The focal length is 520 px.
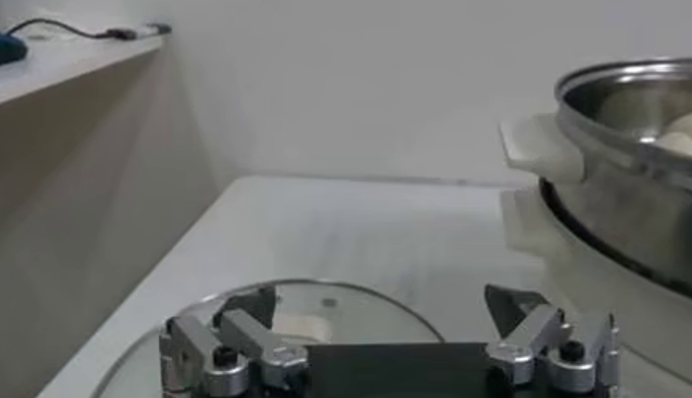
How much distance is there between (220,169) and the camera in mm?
793

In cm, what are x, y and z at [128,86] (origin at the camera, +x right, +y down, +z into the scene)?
(-32.0, -16.5, 76.2)

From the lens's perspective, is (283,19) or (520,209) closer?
(520,209)

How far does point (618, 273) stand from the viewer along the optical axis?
0.29 metres

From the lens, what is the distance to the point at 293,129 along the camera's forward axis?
0.75 metres

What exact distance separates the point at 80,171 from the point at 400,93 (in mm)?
527

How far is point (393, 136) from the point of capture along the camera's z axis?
2.377 feet

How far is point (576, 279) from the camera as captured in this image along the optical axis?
33.2 centimetres

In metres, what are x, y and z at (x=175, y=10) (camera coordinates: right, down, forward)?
(-0.233, -0.257, 0.703)

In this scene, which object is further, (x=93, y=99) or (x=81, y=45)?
(x=93, y=99)

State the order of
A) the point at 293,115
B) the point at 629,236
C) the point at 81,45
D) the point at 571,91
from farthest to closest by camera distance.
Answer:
1. the point at 293,115
2. the point at 81,45
3. the point at 571,91
4. the point at 629,236

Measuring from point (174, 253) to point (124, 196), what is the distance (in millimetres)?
305

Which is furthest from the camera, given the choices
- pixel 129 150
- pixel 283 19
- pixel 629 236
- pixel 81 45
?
pixel 129 150

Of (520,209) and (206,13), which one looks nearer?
(520,209)

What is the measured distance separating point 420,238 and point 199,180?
378 millimetres

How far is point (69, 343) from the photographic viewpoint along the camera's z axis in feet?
3.31

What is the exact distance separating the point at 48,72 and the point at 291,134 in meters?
0.32

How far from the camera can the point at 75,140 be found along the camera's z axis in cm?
81.7

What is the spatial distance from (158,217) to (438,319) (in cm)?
54.1

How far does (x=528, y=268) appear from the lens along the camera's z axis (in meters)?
0.55

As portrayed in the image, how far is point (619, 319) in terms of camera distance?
0.31m

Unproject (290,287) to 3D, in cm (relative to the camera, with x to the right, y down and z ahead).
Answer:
(-5.4, 8.5, 51.3)

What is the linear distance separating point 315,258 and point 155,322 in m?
0.17
